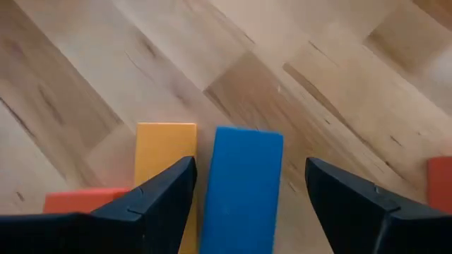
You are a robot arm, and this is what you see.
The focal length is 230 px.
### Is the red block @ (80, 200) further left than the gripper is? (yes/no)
yes

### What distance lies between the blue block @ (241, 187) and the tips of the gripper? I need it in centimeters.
The gap is 1.7 centimeters.

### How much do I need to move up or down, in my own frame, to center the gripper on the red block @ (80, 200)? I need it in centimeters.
Just 0.9 centimeters down.

